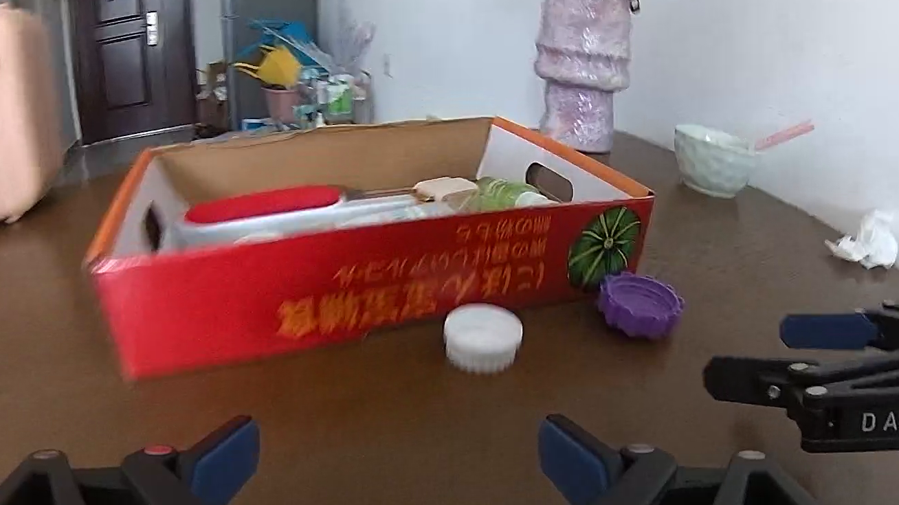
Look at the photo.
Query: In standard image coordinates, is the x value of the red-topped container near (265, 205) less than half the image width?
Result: yes
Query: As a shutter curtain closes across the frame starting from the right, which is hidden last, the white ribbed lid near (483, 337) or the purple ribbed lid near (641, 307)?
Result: the white ribbed lid
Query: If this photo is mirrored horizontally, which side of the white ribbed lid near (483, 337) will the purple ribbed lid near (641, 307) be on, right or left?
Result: left
